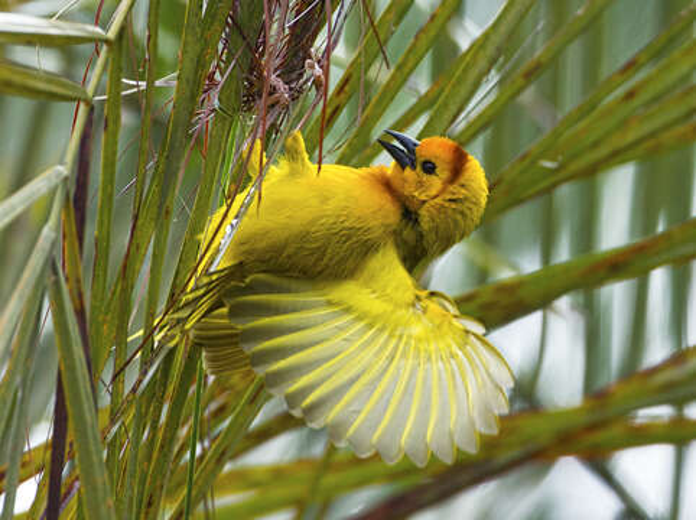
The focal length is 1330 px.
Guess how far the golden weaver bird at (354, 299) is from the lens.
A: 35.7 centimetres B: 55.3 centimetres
A: 35.7 centimetres

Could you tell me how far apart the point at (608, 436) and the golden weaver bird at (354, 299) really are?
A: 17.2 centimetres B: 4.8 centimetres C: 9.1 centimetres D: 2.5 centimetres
C: 9.1 centimetres

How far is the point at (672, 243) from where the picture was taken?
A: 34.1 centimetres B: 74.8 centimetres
A: 34.1 centimetres

